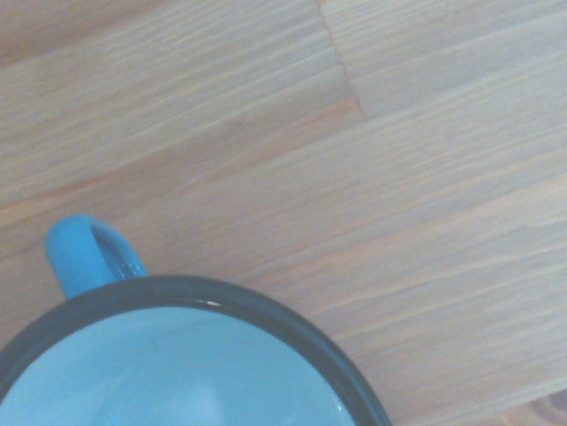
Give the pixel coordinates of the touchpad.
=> I don't see any touchpad in this image.
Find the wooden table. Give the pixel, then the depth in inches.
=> (x=467, y=123), 9 inches
